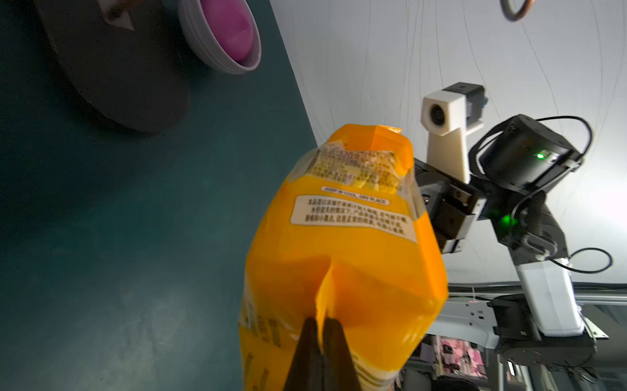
[request] How much distance separates the camera from the surface at x=160, y=254? (in centimeters)
[reply] 26.9
[request] How far is the surface at x=161, y=364 away from the surface at x=614, y=201? (in centimeters)
[reply] 92.8
[request] Work out whether the surface at x=225, y=312 or the surface at x=504, y=60 is the more distant one.
[reply] surface at x=504, y=60
